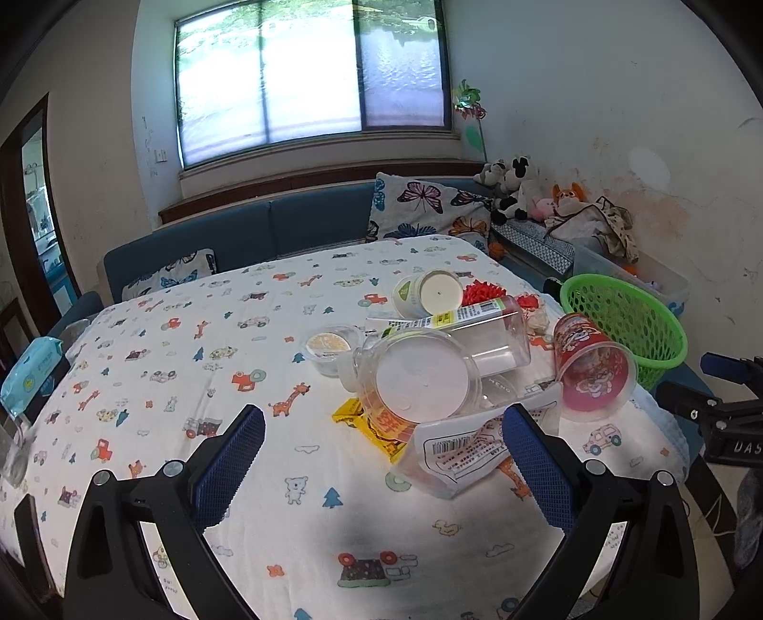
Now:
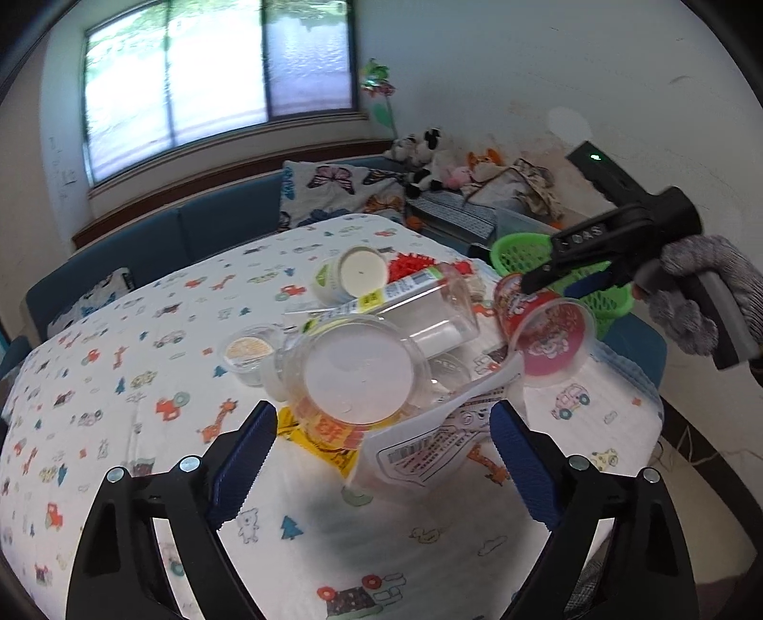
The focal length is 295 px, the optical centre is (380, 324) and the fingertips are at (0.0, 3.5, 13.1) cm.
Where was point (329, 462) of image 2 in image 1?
[381, 449]
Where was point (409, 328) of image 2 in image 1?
[472, 349]
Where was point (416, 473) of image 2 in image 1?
[452, 471]
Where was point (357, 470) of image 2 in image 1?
[404, 458]
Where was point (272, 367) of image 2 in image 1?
[350, 362]
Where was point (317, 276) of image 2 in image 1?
[399, 290]
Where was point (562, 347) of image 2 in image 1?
[606, 389]
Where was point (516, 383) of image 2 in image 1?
[552, 410]
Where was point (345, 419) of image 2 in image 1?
[403, 416]
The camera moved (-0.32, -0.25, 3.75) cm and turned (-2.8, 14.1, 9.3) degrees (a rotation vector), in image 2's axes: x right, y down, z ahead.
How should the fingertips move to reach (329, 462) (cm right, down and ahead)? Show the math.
Match in image 1: (381, 449)
Lens distortion: too large to triangulate
Estimated depth ≈ 19.4 cm
Right of the camera ≈ -3.7 cm
Down from the camera ≈ 10.0 cm
From the fingertips = (right, down, depth) − fingertips = (-3.7, 10.0, 19.4) − (0.0, 3.5, 13.1) = (-3.7, 6.5, 6.3) cm
Is that point where the fingertips would close? no
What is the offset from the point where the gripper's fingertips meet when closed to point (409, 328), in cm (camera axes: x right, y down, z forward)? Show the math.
Match in image 1: (472, 349)
Lens distortion: too large to triangulate
Estimated depth ≈ 20.2 cm
Right of the camera = (x − centre x) × depth ÷ focal length = (409 − 380) × 20.2 ÷ 295 = 2.0 cm
Down from the camera = (y − centre y) × depth ÷ focal length = (328 − 324) × 20.2 ÷ 295 = 0.3 cm
From the fingertips = (right, down, depth) − fingertips = (2.0, 0.3, 20.2) − (0.0, 3.5, 13.1) = (2.0, -3.2, 7.1) cm
Is that point where the fingertips would close? no
